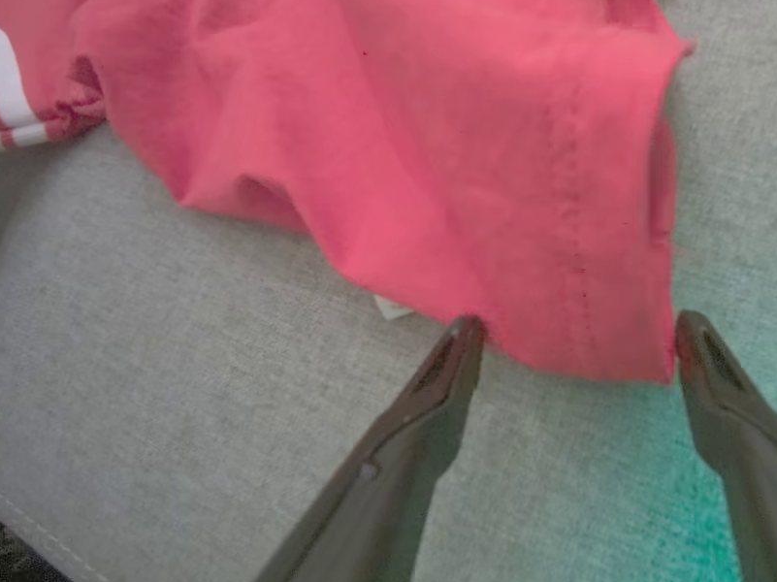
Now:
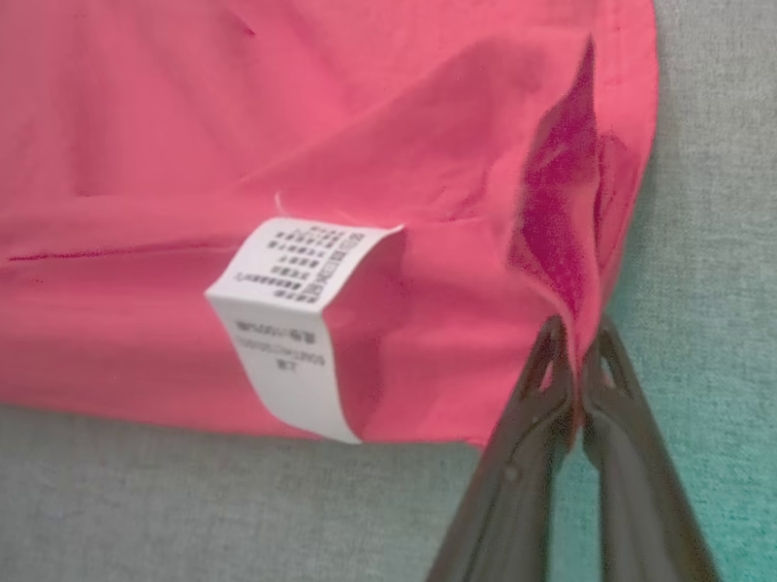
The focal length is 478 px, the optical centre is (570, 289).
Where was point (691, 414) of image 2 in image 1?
out of view
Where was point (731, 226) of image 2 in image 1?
out of view
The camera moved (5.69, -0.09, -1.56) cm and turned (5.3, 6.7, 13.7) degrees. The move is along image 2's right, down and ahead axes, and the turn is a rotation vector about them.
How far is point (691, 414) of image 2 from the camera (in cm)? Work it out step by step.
Same point in image 1: out of view, so can't triangulate
Depth by eye: about 11.5 cm
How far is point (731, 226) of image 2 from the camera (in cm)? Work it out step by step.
Same point in image 1: out of view, so can't triangulate
Depth by eye: about 13.2 cm
